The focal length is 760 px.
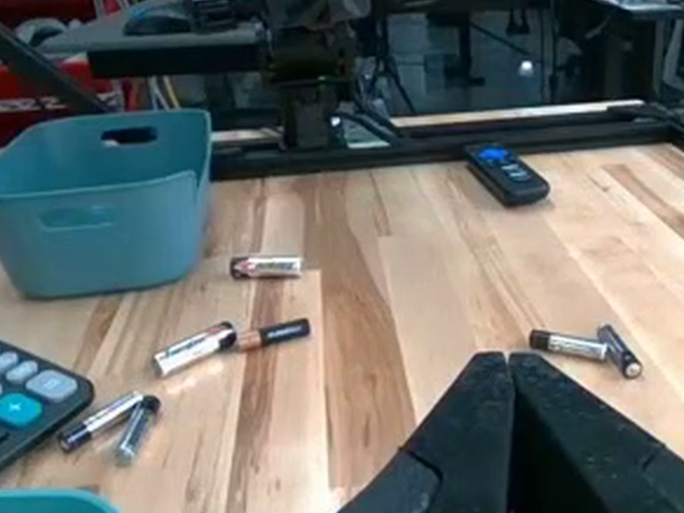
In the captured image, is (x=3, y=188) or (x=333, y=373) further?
(x=3, y=188)

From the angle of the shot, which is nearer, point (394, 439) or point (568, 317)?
point (394, 439)

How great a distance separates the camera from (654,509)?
0.060 metres

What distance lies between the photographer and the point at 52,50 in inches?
48.73

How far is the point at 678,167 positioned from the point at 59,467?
571 mm

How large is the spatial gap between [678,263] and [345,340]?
9.45 inches

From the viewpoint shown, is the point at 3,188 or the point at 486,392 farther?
the point at 3,188

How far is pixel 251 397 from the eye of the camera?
41.3 centimetres

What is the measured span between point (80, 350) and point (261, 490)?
18.4 cm

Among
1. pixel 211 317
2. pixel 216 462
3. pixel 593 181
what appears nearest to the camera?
pixel 216 462

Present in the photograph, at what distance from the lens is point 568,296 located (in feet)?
1.572

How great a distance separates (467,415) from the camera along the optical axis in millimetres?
82

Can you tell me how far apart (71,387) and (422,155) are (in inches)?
17.42

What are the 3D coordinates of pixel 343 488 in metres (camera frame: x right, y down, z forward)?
(0.002, 0.103, 0.340)

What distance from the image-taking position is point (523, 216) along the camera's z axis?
0.607 metres

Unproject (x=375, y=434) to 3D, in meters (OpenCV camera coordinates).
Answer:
(0.018, 0.087, 0.372)

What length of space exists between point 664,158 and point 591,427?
70.8 centimetres

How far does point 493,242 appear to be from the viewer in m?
0.568

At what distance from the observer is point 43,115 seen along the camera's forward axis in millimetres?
2397

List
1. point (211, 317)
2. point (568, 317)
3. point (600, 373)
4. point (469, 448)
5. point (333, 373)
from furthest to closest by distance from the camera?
point (211, 317) > point (568, 317) > point (333, 373) > point (600, 373) > point (469, 448)

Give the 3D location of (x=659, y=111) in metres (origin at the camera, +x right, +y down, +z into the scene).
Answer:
(0.349, -0.160, 0.799)

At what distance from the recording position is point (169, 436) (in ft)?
1.274
